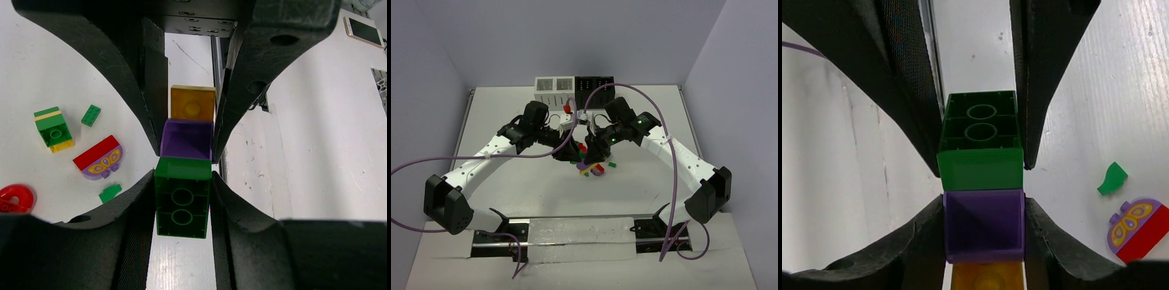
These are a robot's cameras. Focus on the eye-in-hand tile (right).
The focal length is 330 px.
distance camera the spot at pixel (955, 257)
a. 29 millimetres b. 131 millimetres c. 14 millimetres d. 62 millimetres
b.
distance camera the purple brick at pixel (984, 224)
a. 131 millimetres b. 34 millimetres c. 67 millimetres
a.
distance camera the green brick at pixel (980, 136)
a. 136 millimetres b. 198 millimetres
a.
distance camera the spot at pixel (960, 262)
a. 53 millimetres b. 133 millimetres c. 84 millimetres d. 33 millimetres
b.
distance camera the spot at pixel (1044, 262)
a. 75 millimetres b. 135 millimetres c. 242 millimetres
a.
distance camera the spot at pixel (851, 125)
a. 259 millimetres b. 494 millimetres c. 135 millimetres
b.
